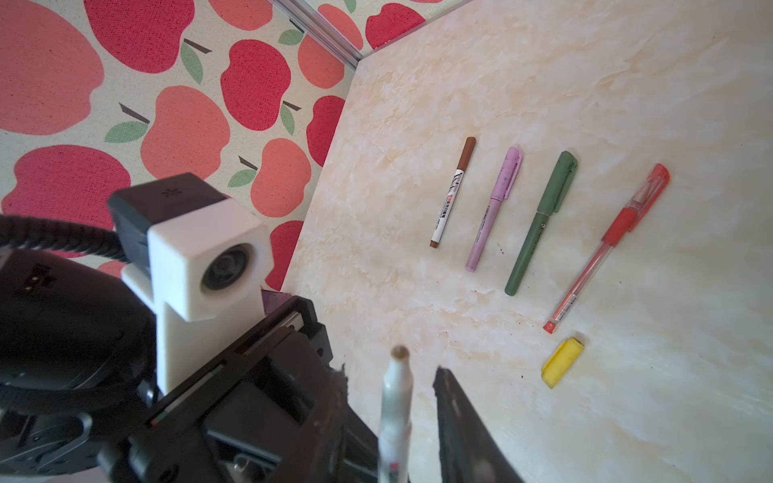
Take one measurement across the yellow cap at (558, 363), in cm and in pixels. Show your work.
Physical size ≈ 4.2 cm
Edges: (544, 382), (577, 340)
Apparent size = √((577 - 544)² + (382 - 340)²) = 53 px
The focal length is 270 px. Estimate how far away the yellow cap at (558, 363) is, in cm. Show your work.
Depth = focal length · physical size / apparent size = 270 · 4.2 / 53 = 21.4 cm
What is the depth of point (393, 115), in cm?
51.3
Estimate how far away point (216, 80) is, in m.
0.574
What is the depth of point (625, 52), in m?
0.254
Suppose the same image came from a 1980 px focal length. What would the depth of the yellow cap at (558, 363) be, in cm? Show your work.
Depth = focal length · physical size / apparent size = 1980 · 4.2 / 53 = 156.9 cm
